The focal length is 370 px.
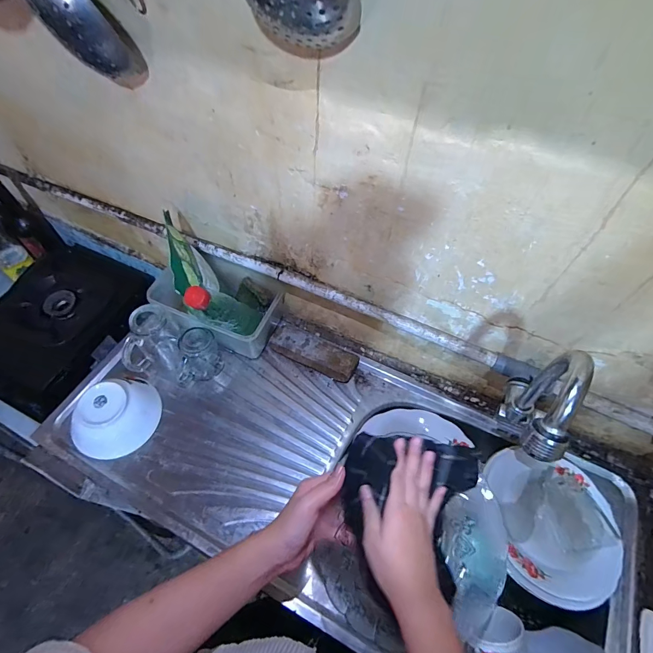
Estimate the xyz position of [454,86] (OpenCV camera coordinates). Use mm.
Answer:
(122, -228, 378)

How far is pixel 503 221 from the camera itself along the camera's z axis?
17.67 inches

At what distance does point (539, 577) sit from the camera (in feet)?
1.694

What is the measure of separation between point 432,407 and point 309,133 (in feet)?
1.639

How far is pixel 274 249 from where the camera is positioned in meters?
0.668

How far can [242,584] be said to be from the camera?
34.9 cm

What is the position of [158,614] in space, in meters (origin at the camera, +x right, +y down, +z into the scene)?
(-0.155, 0.266, 0.319)

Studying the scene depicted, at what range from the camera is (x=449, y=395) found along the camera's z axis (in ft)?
2.313

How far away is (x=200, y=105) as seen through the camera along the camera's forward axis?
1.713ft

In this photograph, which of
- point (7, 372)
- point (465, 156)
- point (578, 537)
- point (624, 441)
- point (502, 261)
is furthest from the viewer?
point (7, 372)

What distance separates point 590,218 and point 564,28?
0.174 meters

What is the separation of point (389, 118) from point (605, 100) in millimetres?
190

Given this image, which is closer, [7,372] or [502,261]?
[502,261]

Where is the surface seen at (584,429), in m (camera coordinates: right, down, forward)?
(0.443, 0.179, 0.648)

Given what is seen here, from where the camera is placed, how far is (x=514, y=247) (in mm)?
465

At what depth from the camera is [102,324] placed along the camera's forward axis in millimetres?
817

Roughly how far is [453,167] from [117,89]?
489mm

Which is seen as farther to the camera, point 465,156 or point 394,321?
point 394,321

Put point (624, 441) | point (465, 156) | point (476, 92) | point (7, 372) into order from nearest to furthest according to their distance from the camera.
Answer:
1. point (476, 92)
2. point (465, 156)
3. point (624, 441)
4. point (7, 372)

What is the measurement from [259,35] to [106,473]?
650 mm

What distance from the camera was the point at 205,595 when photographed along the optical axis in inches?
13.29

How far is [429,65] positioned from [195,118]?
33.8 cm

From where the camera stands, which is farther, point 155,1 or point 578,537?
point 578,537
